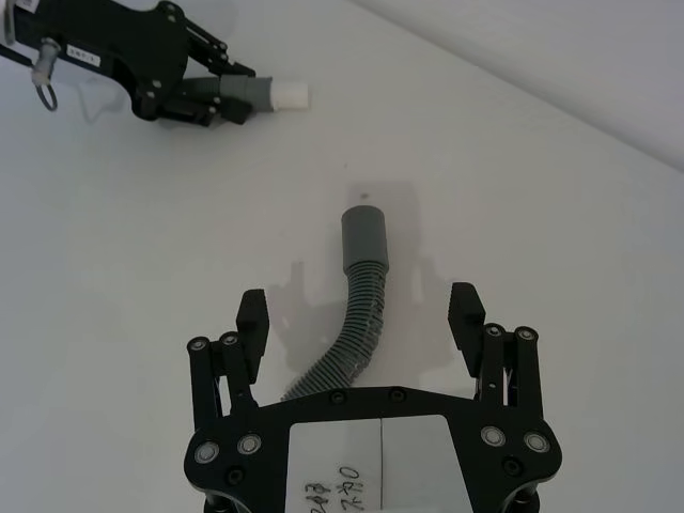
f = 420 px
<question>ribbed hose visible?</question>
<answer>Yep.</answer>
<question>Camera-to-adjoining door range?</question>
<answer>I'd need a view that shows the adjoining door, and this one doesn't.</answer>
